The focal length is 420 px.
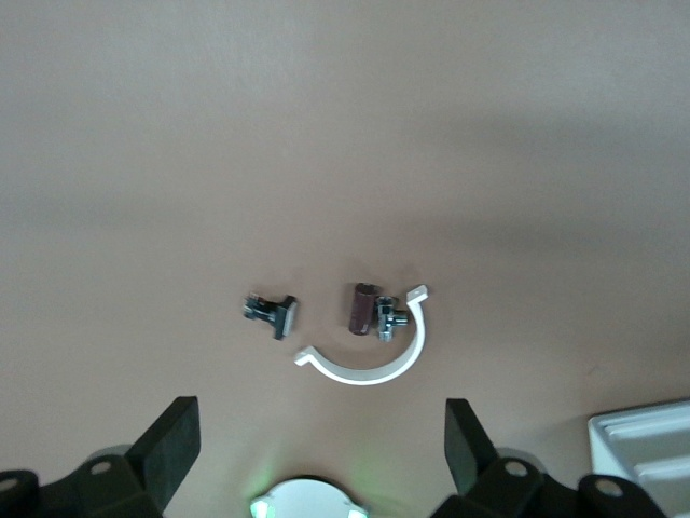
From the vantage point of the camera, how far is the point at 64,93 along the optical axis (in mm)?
457

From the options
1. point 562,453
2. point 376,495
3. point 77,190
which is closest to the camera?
point 77,190

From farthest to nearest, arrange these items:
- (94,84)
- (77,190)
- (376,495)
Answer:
(376,495) → (77,190) → (94,84)

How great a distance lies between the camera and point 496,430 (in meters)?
0.617

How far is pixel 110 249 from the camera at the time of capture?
0.530m

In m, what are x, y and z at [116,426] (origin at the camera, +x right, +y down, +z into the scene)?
(-0.363, 0.256, 0.650)

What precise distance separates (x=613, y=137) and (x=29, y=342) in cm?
79.8

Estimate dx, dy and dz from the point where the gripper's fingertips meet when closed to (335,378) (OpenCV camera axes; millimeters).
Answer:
(-7, 93, 404)

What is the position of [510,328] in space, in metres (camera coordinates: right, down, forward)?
(0.213, 0.085, 0.548)

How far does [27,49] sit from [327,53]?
319mm

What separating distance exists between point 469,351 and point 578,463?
0.904 ft

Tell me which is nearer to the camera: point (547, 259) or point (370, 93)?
point (370, 93)

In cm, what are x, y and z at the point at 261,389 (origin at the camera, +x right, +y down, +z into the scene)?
(-12.7, 18.2, 60.7)

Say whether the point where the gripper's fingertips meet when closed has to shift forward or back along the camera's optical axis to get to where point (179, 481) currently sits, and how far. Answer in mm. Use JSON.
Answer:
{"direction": "back", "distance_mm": 30}

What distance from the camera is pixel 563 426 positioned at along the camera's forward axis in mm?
609

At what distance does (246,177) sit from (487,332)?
0.365m

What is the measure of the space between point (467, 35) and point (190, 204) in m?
0.358

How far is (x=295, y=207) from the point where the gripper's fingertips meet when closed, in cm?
36.1

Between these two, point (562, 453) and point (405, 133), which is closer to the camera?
point (405, 133)

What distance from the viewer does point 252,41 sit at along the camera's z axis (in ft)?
1.407

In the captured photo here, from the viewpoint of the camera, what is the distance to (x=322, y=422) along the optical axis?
0.626m

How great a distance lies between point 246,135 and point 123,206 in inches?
7.12

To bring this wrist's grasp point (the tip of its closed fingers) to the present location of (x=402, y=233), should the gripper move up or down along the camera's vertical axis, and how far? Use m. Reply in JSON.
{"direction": "up", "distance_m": 0.098}

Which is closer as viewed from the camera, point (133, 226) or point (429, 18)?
point (429, 18)

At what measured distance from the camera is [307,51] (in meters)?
0.430

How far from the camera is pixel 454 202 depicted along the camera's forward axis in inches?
19.12

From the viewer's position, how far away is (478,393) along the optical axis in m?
0.591
